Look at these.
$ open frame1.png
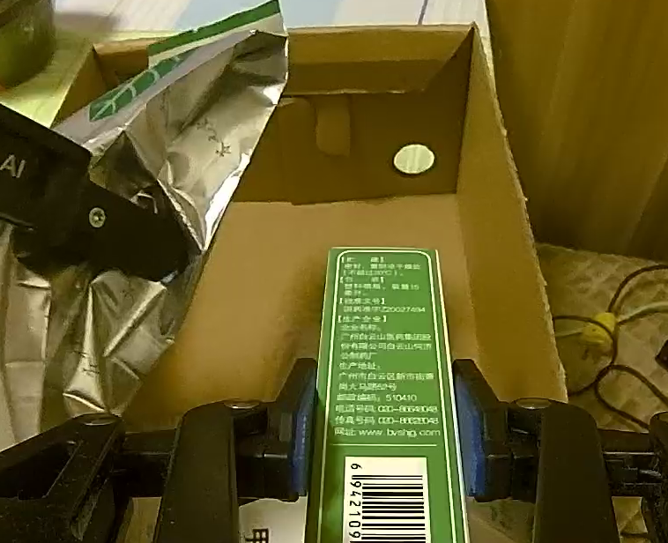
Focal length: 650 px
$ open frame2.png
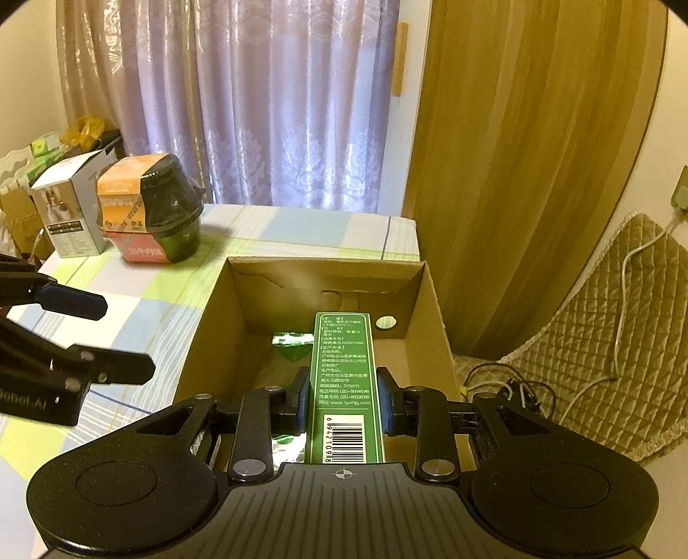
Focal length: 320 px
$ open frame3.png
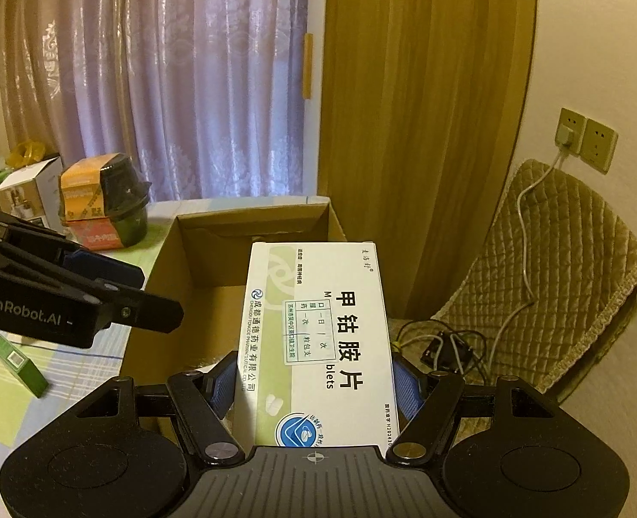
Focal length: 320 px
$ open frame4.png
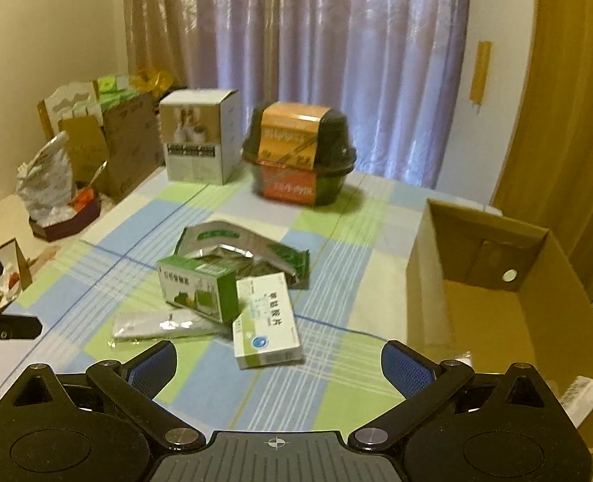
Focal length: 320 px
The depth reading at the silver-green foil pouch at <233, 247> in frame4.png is 41.0 cm.
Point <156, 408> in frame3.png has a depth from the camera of 7.6 cm.
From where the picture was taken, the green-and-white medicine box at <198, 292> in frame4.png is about 34.6 cm away.
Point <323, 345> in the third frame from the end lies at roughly 14.1 cm from the camera.
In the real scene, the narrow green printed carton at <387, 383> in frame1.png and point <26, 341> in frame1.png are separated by 9.4 cm, point to point.
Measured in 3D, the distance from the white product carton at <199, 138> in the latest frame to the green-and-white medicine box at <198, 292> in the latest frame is 36.1 cm.
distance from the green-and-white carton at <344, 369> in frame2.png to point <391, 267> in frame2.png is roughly 20.5 cm
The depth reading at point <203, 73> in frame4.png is 148.2 cm.
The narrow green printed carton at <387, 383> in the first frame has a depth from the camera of 12.7 cm.
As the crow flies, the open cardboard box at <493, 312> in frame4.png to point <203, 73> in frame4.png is 164.4 cm.
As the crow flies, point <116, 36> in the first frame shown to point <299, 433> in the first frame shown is 53.3 cm.
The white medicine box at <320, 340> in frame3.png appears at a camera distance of 12.8 cm.
